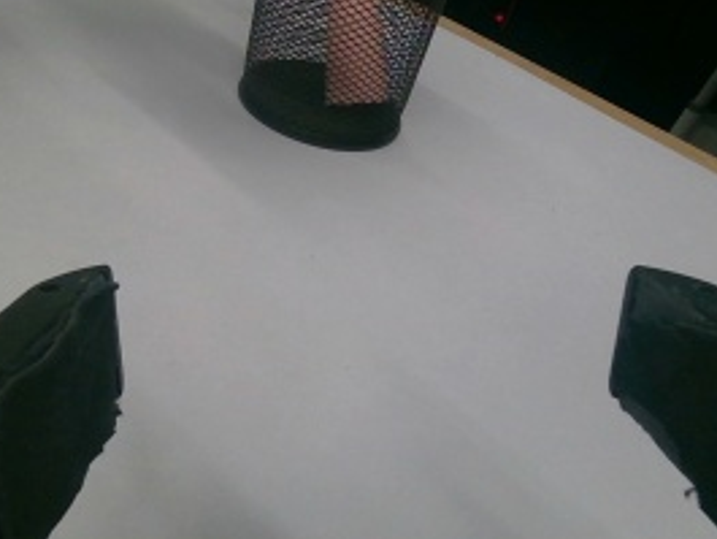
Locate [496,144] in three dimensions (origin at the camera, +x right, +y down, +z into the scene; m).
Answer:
(0.073, -0.067, 0.320)

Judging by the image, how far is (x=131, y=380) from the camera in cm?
14.9

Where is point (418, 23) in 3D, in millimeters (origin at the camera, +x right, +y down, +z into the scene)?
(24, -103, 244)

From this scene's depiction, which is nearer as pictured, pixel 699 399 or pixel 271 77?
pixel 699 399

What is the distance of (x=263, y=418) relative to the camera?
15.2 cm

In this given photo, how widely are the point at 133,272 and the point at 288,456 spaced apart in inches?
2.98

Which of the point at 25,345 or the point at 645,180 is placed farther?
the point at 645,180

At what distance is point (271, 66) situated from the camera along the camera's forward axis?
0.834 feet

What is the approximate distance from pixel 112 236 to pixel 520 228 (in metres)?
0.17

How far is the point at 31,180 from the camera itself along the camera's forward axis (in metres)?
0.20

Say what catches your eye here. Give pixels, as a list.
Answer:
- mesh cup (328, 44)

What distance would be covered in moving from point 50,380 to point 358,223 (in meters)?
0.17

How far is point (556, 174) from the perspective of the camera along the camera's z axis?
0.31 m

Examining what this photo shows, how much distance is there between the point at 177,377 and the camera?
6.05 inches

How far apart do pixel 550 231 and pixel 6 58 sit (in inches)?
10.02

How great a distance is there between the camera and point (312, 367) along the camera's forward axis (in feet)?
0.56

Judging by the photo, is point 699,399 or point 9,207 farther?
point 9,207

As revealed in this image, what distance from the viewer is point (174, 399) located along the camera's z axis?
0.487 ft
